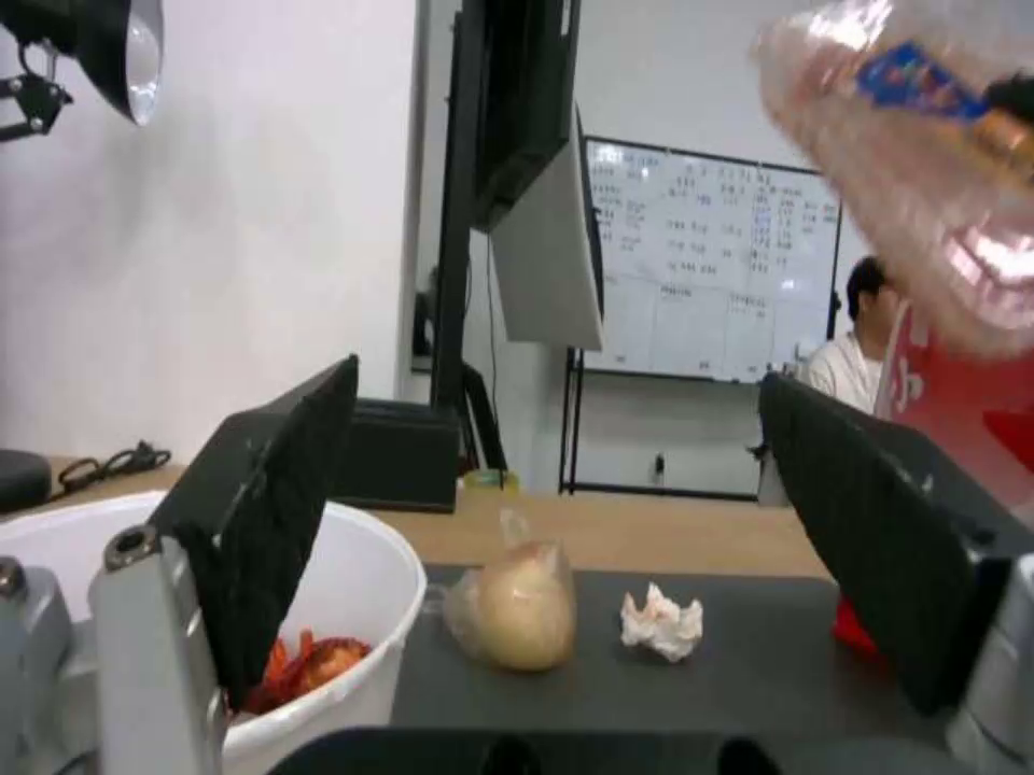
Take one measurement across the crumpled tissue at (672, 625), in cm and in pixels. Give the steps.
Actual span ~ 7.1 cm
Endpoints: (621, 607), (701, 636)
Apparent span = sqrt((701 - 621)**2 + (636 - 607)**2) = 85 px
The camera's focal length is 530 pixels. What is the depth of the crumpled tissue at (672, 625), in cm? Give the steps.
Depth = focal length * actual span / apparent span = 530 * 7.1 / 85 = 44.3 cm
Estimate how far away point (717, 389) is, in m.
3.30
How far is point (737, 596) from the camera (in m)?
0.56
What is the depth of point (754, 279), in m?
3.15
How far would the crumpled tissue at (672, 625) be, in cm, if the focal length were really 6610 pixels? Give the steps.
Depth = focal length * actual span / apparent span = 6610 * 7.1 / 85 = 552.1 cm
